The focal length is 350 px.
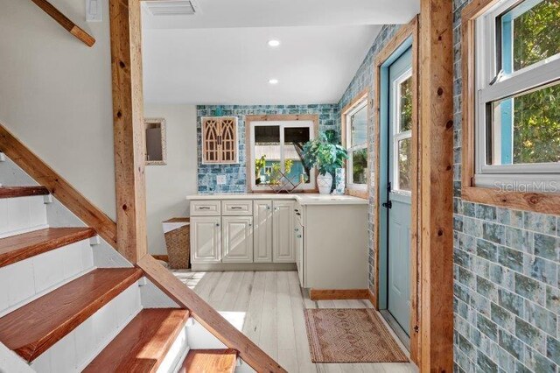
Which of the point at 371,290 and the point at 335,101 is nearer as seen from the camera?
the point at 371,290

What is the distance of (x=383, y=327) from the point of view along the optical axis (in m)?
2.80

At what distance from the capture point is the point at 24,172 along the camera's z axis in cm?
172

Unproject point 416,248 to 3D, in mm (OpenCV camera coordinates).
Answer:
(852, 386, 2186)

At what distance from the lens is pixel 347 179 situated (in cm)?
448

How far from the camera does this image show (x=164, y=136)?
4.99 metres

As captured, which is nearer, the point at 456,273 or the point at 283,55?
the point at 456,273

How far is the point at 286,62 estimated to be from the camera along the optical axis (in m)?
3.48

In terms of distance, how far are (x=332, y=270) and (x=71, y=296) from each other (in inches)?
97.5

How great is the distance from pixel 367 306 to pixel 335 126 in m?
2.64

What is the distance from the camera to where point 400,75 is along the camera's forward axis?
275 centimetres

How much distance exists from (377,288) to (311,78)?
2.35 metres

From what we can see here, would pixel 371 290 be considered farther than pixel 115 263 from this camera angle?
Yes

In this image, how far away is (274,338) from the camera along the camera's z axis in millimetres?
2631

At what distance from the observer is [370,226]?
3.28 meters

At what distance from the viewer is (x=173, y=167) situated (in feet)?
16.4

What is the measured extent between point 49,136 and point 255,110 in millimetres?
3485

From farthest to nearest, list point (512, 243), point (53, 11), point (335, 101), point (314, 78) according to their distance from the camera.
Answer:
point (335, 101)
point (314, 78)
point (53, 11)
point (512, 243)

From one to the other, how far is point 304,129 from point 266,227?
156cm

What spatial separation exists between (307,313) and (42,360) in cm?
231

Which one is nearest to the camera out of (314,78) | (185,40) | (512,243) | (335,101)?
(512,243)

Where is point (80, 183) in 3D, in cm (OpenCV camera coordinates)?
(-99, -2, 174)

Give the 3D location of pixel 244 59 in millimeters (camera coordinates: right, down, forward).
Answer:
(-347, -1237, 3414)
